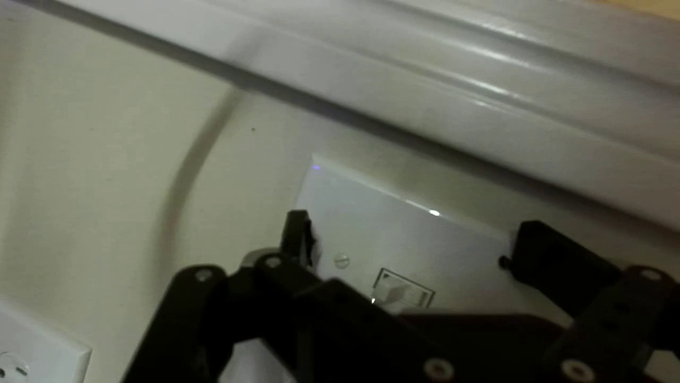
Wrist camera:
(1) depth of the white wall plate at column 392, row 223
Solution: 17.2 cm
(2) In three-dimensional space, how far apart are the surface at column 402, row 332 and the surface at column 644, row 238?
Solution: 12.5 cm
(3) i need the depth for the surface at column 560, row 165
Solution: 14.3 cm
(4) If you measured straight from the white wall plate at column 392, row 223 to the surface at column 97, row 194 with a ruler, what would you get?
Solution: 16.4 cm
